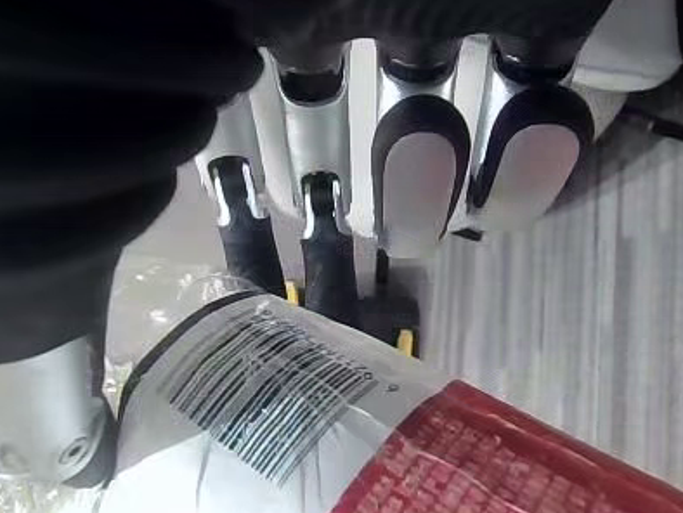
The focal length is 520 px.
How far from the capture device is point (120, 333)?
0.098 m

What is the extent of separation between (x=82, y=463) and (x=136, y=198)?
0.049m

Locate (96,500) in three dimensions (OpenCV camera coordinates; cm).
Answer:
(-4.2, 4.2, 8.9)

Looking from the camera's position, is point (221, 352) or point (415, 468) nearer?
point (415, 468)

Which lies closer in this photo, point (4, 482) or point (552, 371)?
point (4, 482)

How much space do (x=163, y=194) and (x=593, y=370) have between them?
933 mm

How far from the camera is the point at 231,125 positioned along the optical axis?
0.142 m

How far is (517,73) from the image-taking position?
0.089 metres

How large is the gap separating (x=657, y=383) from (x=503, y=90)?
80.9 cm

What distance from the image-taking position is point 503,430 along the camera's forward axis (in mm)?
81

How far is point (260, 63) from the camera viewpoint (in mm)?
65

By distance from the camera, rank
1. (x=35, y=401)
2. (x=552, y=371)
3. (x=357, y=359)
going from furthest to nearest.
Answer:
(x=552, y=371) > (x=357, y=359) > (x=35, y=401)

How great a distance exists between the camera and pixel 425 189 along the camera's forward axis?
0.331ft

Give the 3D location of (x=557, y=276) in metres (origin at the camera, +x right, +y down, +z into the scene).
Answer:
(0.402, 0.037, 0.969)

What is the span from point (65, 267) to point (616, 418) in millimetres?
918

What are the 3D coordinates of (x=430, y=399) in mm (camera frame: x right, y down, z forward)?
(15, 23, 85)

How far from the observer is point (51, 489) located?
0.306 ft

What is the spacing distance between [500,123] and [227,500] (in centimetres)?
7.7

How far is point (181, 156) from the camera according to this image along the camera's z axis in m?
0.065

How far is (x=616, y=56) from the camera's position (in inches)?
24.40

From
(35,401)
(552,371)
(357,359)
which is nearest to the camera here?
(35,401)

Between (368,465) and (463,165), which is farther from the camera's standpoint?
(463,165)
